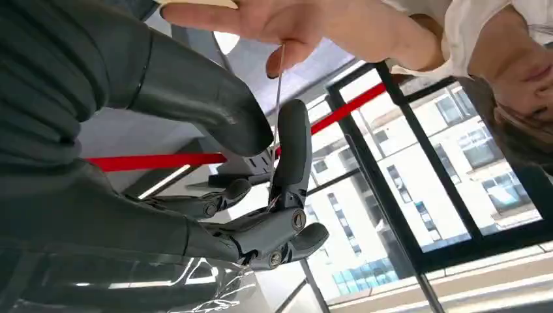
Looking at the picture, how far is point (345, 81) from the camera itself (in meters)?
3.218

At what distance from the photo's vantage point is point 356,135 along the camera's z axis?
3.148 meters

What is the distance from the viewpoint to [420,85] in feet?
3.338

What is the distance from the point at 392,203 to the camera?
9.735 feet

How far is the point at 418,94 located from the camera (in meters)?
1.027

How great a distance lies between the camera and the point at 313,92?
3.265 m
